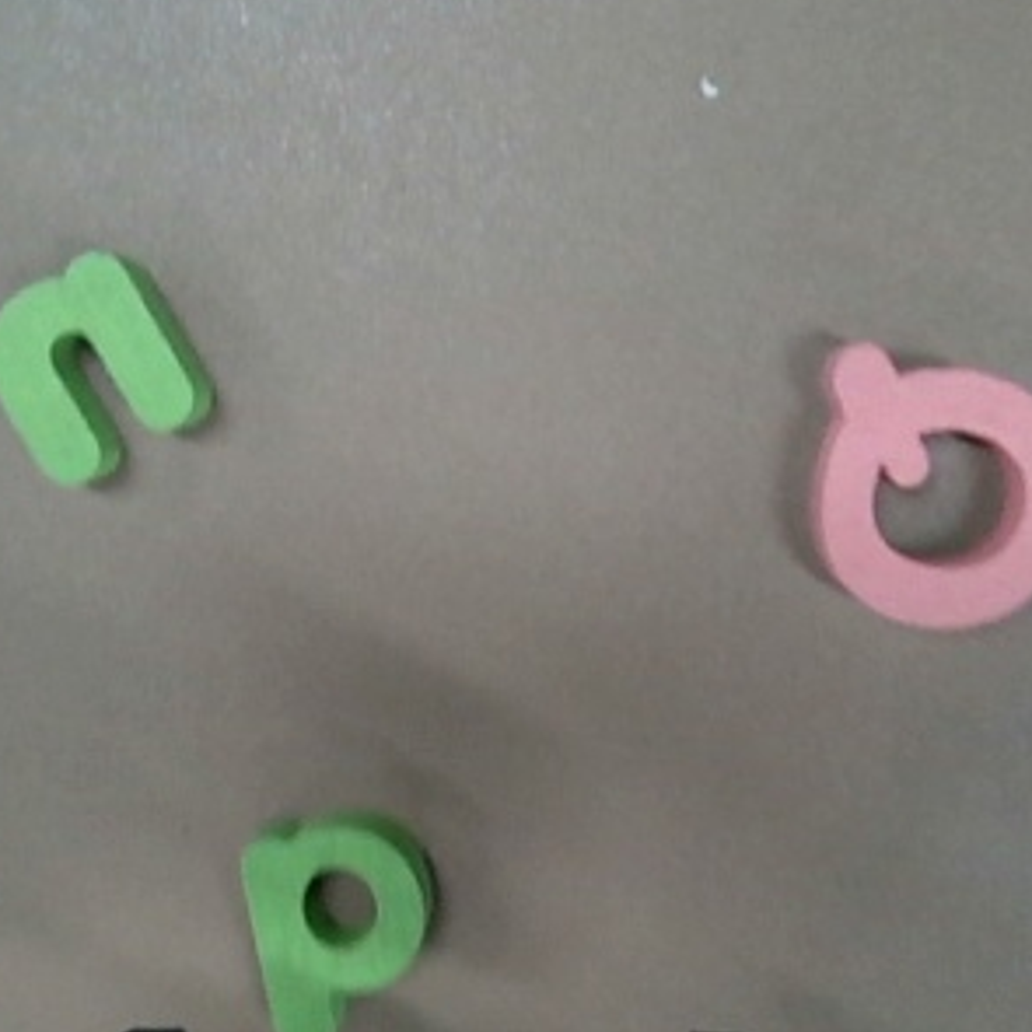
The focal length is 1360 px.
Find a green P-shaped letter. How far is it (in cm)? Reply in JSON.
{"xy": [316, 960], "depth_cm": 18.8}
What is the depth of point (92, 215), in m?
0.177
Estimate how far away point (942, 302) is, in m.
0.174
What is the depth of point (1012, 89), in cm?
16.8
